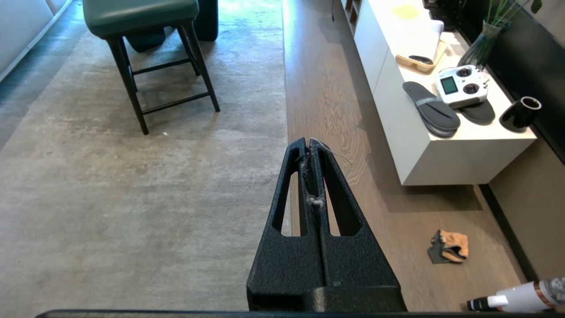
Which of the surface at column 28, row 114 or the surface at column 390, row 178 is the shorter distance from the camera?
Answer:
surface at column 390, row 178
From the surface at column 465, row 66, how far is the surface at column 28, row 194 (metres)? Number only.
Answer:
1.92
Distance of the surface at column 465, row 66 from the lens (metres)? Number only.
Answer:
1.08
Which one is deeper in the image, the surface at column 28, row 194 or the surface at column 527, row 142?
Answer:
surface at column 28, row 194
